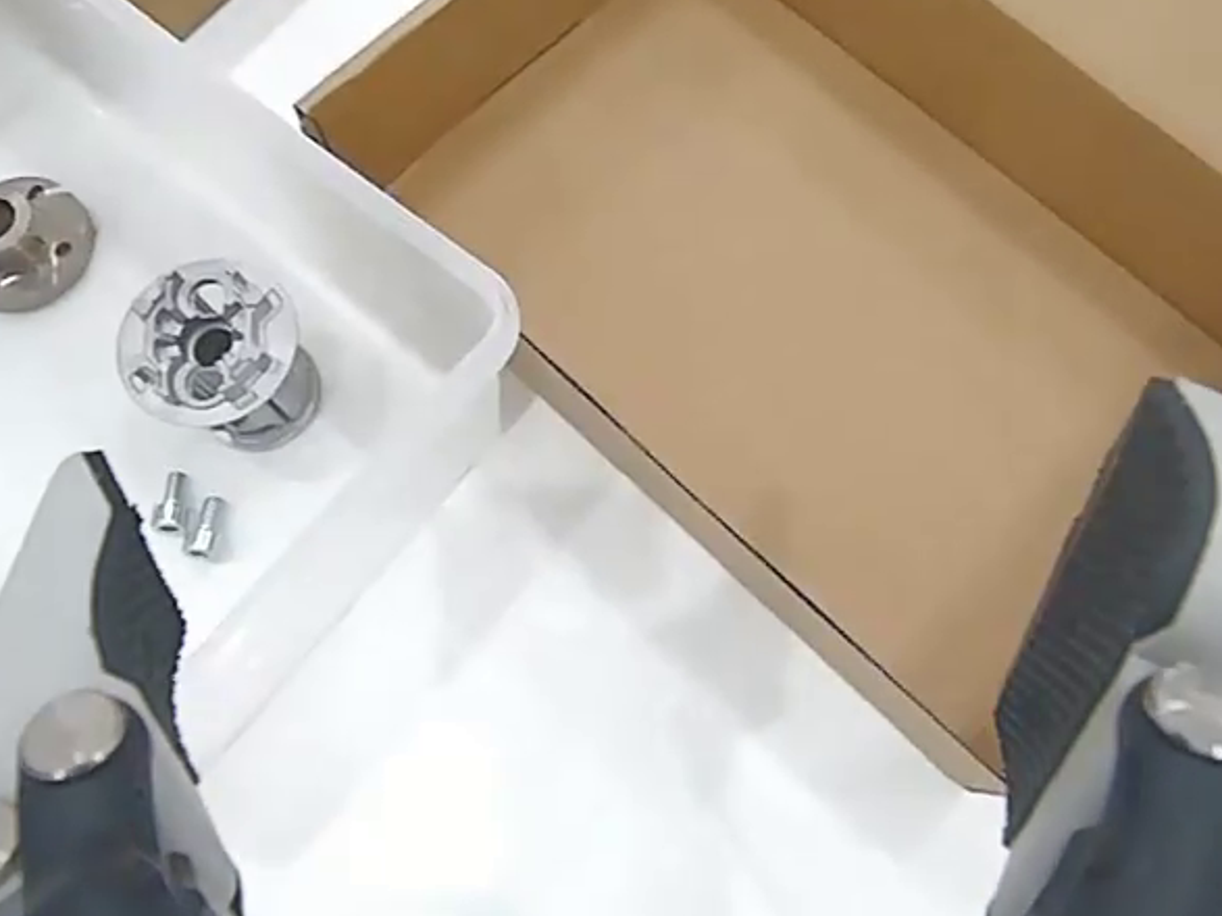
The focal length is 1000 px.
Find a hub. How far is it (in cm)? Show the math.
Position in the image: (19, 236)
Opposite edges: (19, 180), (19, 313)
Apparent span = 313 - 180 = 133 px
Physical span ≈ 5.1 cm
Distance from the camera = focal length · physical span / apparent span = 1000 · 5.1 / 133 = 38.3 cm
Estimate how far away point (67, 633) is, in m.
0.091
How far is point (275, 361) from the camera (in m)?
0.323
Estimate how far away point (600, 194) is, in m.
0.407
